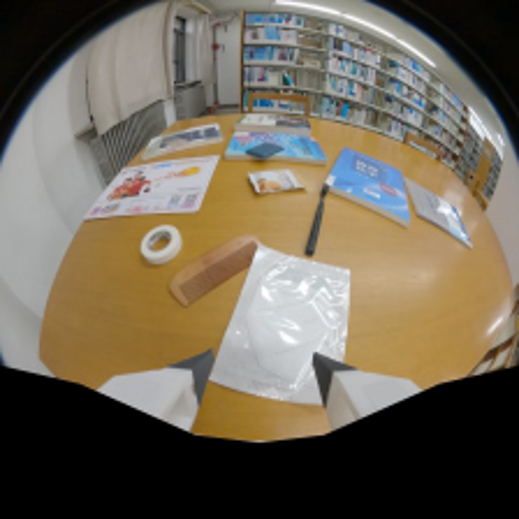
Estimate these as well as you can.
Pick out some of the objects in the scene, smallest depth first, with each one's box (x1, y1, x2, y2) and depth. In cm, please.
- white mask in plastic packet: [211, 246, 350, 405], 22.9 cm
- white tape roll: [141, 225, 183, 264], 25.9 cm
- wooden comb: [169, 236, 260, 306], 26.7 cm
- black pen: [306, 181, 329, 255], 29.3 cm
- small snack packet: [248, 169, 304, 195], 37.8 cm
- magazine: [83, 155, 220, 220], 38.2 cm
- blue book: [327, 148, 410, 227], 40.4 cm
- blue book: [225, 132, 327, 165], 47.8 cm
- magazine: [141, 123, 222, 160], 52.8 cm

